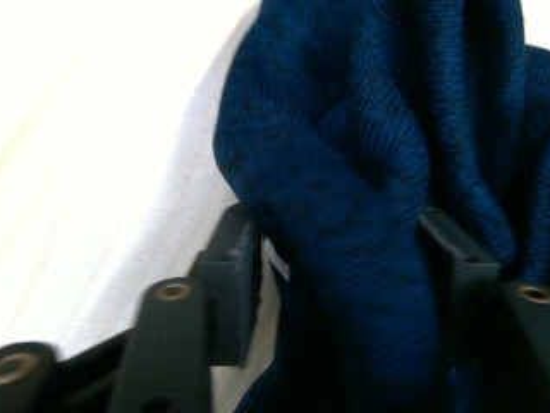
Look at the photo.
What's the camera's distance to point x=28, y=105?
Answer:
0.142 meters
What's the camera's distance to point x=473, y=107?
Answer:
0.102 meters
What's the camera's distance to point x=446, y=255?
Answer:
0.075 meters
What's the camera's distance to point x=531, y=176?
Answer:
0.094 meters
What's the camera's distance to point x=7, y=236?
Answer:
0.133 meters
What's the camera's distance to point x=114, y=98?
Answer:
0.146 meters
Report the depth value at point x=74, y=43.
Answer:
0.149 meters
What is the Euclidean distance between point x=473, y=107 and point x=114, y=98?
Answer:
0.126 meters
